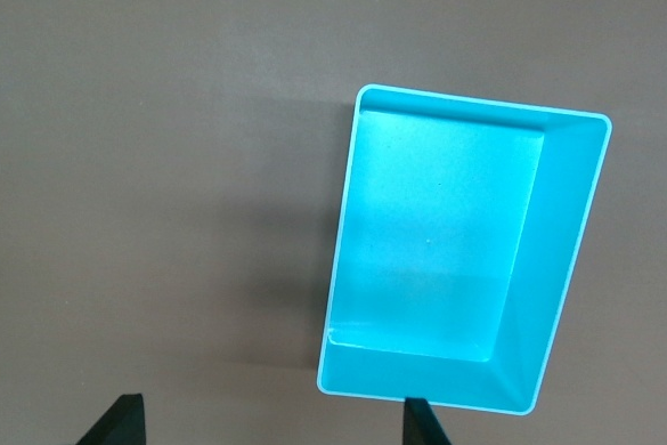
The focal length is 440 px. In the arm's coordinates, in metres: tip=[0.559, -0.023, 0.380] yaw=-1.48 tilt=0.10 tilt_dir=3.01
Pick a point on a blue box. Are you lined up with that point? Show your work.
Blue box: pixel (468, 195)
Where the gripper would land: (301, 232)
Gap right in the image ≈ 0.198 m
Gap up in the image ≈ 0.042 m
Image right, in the arm's axes = (cos(yaw), sin(yaw)) = (cos(-1.48), sin(-1.48)) = (0.091, -0.996)
Image up, in the arm's axes = (-sin(yaw), cos(yaw)) = (0.996, 0.091)
Move = gap right × image right + gap up × image up = 0.198 × (0.091, -0.996) + 0.042 × (0.996, 0.091) = (0.060, -0.193) m
Goal = tip + move = (0.559, -0.023) + (0.060, -0.193) = (0.619, -0.216) m
Distance to move = √(0.060² + (-0.193)²) = 0.202 m
Lined up (within 0.02 m)? 0.202 ≥ 0.02, so no
